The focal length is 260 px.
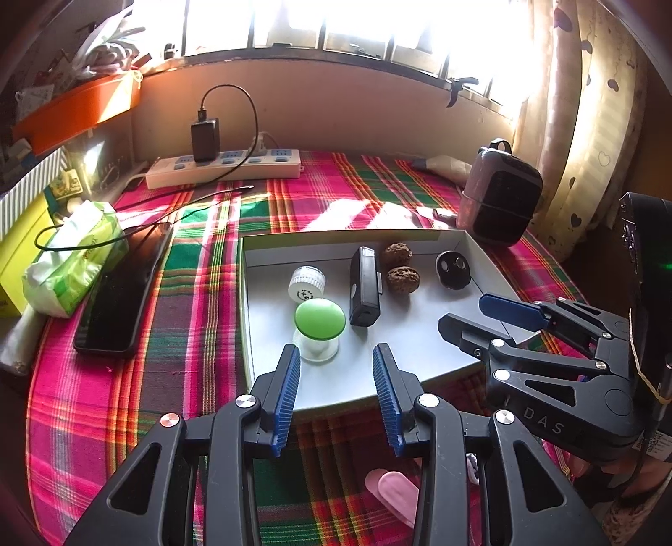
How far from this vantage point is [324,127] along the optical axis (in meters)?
0.462

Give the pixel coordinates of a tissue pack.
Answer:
[72,261]

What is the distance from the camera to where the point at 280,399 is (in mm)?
81

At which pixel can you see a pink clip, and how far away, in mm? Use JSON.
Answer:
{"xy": [395, 492], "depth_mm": 103}

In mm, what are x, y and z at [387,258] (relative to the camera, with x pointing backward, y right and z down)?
(-235, 48, -25)

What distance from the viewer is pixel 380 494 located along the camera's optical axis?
10.2 centimetres

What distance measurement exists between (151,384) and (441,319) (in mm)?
206

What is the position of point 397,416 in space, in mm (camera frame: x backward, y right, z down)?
(-72, 19, 41)

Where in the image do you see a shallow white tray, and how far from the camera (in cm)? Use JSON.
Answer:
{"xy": [420, 353], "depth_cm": 19.3}

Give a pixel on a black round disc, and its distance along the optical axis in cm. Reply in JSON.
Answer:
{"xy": [452, 269], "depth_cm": 24.3}

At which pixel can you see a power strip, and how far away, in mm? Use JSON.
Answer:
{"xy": [223, 166], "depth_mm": 329}

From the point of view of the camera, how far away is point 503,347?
0.354 ft

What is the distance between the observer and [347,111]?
0.445 meters

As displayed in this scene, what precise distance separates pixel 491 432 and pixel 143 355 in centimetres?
21.7

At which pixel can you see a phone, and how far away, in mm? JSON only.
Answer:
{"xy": [122, 294], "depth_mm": 173}

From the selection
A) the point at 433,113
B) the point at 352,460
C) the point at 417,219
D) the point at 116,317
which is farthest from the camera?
the point at 433,113

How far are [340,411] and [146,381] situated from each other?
139 mm

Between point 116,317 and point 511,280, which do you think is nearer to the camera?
point 116,317

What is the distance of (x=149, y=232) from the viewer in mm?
230

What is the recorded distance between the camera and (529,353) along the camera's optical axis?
97 mm

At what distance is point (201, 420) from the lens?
70mm

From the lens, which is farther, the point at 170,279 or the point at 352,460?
the point at 170,279

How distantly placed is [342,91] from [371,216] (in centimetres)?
31.4
